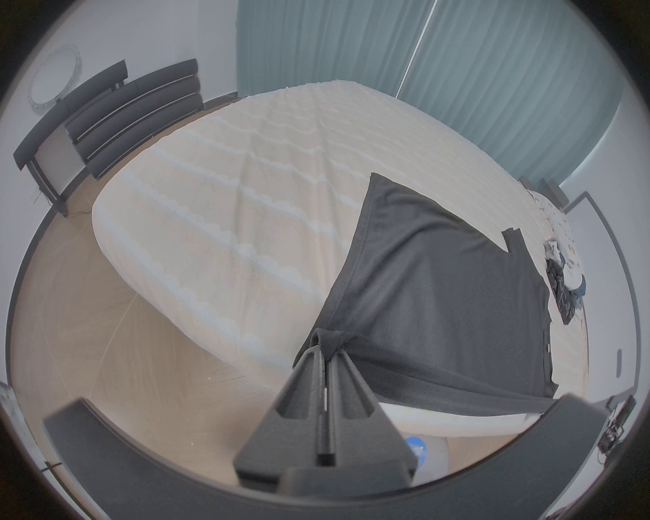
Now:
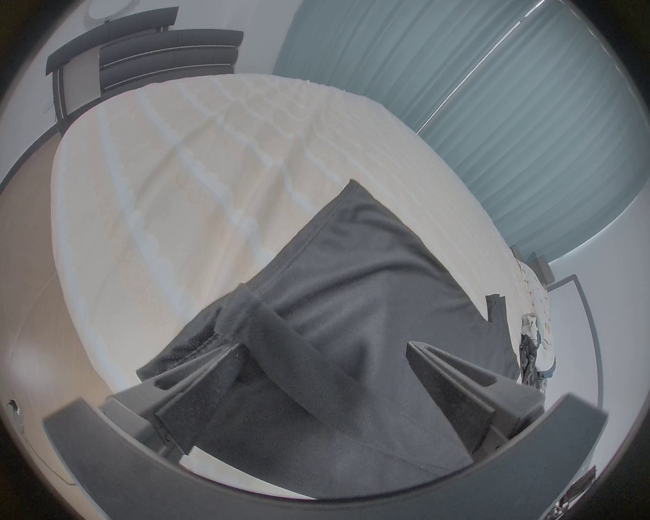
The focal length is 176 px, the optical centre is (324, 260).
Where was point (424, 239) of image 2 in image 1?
[438, 201]
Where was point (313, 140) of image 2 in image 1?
[329, 148]
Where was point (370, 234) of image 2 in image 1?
[401, 210]
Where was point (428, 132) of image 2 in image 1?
[407, 91]
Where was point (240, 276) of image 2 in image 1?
[338, 262]
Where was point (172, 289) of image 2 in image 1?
[302, 284]
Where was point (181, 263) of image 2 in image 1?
[299, 266]
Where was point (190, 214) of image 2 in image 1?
[286, 234]
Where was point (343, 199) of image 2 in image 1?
[374, 191]
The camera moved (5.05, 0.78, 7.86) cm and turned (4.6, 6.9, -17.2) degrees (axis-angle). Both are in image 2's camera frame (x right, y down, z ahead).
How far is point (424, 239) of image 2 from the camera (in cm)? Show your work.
In image 1: (438, 201)
Lens distortion: too large to triangulate
Estimated depth: about 26.6 cm
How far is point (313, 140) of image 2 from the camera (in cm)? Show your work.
In image 1: (329, 148)
Lens distortion: too large to triangulate
Estimated depth: about 25.7 cm
